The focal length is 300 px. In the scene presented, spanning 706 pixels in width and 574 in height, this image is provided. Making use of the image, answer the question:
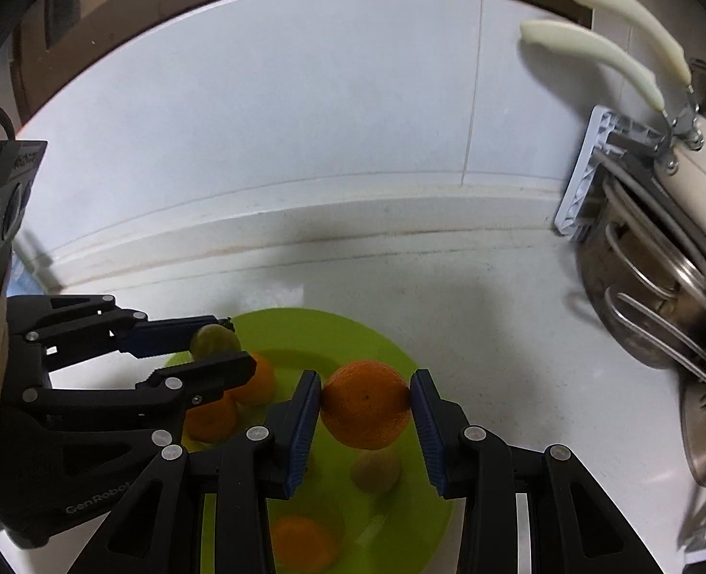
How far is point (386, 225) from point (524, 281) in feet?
0.478

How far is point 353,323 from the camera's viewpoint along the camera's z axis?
20.5cm

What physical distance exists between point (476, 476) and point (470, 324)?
17.6 cm

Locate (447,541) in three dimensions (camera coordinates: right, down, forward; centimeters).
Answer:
(5.4, 15.1, 12.0)

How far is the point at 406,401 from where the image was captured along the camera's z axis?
11.4cm

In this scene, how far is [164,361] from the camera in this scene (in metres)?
0.216

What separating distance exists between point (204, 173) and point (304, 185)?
10.0 centimetres

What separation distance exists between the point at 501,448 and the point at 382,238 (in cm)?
24.7

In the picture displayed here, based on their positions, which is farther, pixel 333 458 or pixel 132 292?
pixel 132 292

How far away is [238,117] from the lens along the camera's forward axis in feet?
0.680

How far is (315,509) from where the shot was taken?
0.137 meters

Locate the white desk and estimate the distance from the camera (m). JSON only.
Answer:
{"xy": [505, 313], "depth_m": 0.226}

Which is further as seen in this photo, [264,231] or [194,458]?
[264,231]

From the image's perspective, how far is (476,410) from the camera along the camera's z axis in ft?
0.578

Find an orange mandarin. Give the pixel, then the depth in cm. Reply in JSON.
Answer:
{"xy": [366, 405], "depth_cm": 10.9}

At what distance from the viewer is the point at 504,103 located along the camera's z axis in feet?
0.668

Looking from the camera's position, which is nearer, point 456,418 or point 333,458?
point 456,418

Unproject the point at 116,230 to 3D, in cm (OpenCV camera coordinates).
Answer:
(-28.5, -7.0, 26.7)

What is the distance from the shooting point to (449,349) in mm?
210
